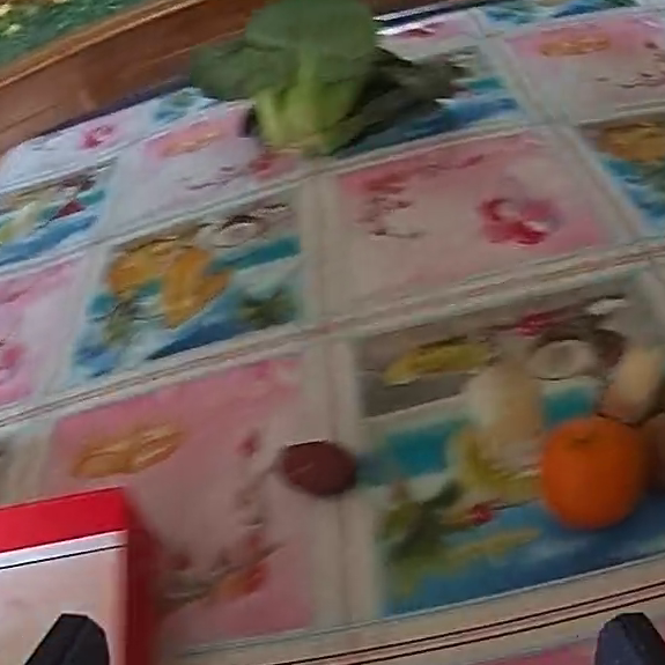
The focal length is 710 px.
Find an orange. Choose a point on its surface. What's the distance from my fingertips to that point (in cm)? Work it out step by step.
Where the fingertips would meet: at (347, 622), depth ≈ 13.1 cm
Orange: at (597, 465), depth ≈ 19.2 cm
Forward = object depth − fingertip depth = 19.2 − 13.1 = 6.1 cm
Right of the fingertips ≈ 7.0 cm
Down from the fingertips ≈ -2.7 cm
Distance = √(forward² + right² + down²) = √(6.1² + 7.0² + (-2.7)²) = 9.7 cm
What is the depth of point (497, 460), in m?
0.236
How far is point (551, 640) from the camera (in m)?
0.191
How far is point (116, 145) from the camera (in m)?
0.524
